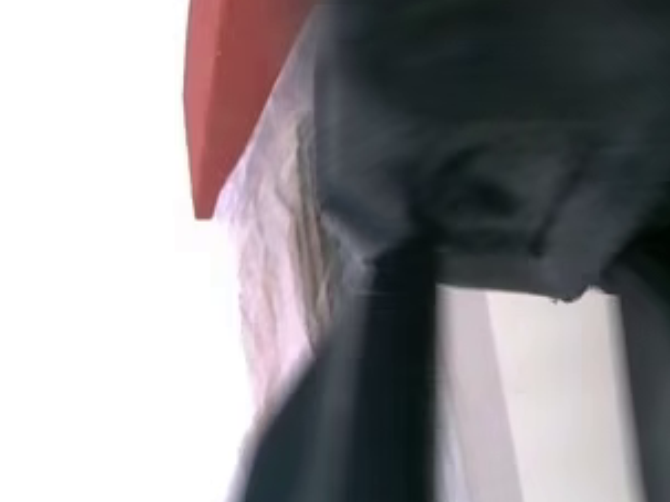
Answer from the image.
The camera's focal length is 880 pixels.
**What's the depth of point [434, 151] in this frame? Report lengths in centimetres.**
Approximately 8 cm.

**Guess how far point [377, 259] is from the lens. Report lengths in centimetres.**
Approximately 9 cm.

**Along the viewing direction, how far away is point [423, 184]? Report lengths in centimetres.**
Approximately 8 cm.

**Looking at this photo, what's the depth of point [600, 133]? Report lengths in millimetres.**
Approximately 74 mm.

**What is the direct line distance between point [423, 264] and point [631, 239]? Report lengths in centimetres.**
Approximately 2 cm.

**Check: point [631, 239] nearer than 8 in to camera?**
Yes.

